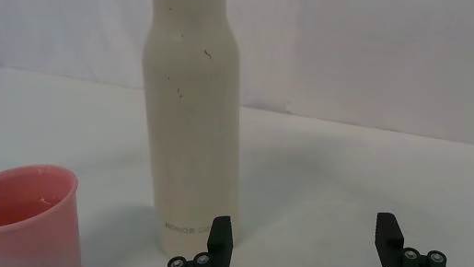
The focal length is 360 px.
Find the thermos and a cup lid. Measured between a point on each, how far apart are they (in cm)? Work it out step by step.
Thermos: at (192, 121), depth ~ 25.3 cm
Cup lid: at (31, 242), depth ~ 21.6 cm
Difference in the image plane ~ 11.4 cm
Depth difference = 25.3 - 21.6 = 3.7 cm
Total distance = sqrt(difference in the image plane**2 + depth difference**2) = sqrt(11.4**2 + 3.7**2) = 12.0 cm
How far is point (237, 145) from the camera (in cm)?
29.2
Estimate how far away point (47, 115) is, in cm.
54.9
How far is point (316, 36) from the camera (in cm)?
53.8
